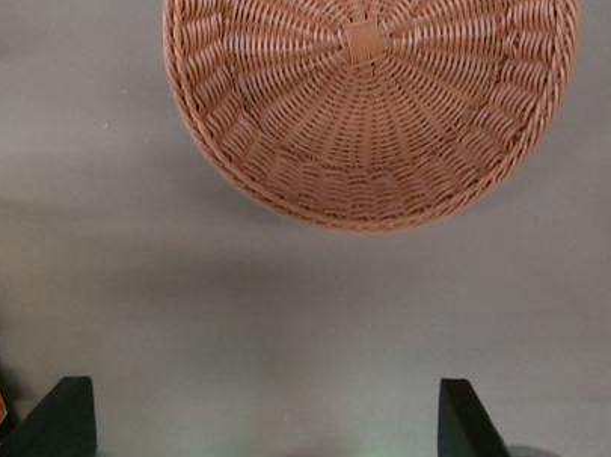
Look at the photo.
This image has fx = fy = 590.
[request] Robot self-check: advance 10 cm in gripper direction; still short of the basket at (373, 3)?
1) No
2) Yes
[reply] 2)
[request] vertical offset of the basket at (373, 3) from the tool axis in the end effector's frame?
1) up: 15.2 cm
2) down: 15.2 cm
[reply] 1)
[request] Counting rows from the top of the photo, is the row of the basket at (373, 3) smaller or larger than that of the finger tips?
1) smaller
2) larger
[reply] 1)
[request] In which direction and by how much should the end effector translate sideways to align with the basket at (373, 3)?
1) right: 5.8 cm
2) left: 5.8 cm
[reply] 1)
